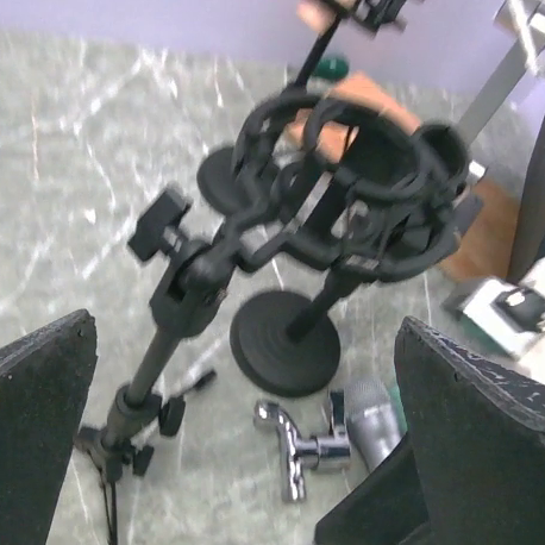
Q: Would moving the silver microphone at <374, 428> left or right bring it to the horizontal centre of the image?
Options: left | right
A: left
Q: hey, is the chrome tap at <318, 452> to the right of the gripper right now?
Options: Yes | No
A: Yes
